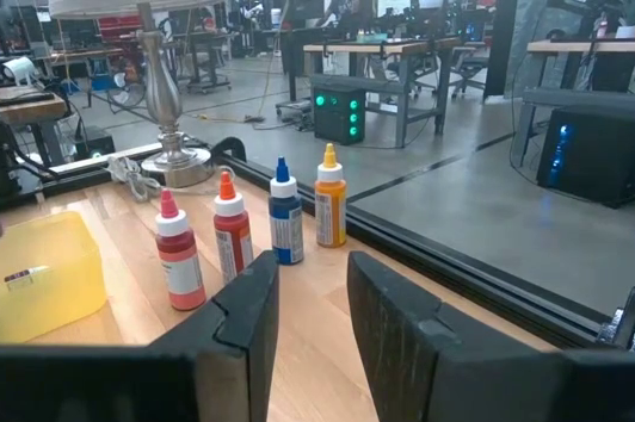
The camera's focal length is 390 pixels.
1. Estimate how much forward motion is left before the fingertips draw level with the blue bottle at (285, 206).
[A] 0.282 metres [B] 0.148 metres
[A] 0.282 metres
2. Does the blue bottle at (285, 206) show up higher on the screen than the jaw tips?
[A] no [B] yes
[B] yes
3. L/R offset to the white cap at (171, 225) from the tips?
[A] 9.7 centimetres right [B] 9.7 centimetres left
[B] 9.7 centimetres left
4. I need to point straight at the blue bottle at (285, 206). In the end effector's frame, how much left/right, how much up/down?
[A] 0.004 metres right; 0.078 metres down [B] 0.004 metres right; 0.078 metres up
[A] 0.004 metres right; 0.078 metres down
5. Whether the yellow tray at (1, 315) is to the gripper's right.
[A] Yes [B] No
[B] No
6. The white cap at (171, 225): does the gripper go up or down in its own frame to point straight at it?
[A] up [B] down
[B] down
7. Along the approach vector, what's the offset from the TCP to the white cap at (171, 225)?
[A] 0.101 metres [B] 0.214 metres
[B] 0.214 metres
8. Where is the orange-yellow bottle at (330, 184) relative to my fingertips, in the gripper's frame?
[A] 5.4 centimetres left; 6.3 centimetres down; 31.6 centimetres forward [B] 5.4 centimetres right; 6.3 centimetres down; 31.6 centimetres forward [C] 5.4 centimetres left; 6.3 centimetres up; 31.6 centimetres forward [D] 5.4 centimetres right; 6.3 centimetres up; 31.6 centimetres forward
[B] 5.4 centimetres right; 6.3 centimetres down; 31.6 centimetres forward
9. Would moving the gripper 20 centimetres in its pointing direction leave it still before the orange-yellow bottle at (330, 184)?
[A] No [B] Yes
[B] Yes
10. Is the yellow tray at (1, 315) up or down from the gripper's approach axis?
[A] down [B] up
[A] down
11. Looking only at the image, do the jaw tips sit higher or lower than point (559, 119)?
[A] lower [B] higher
[A] lower
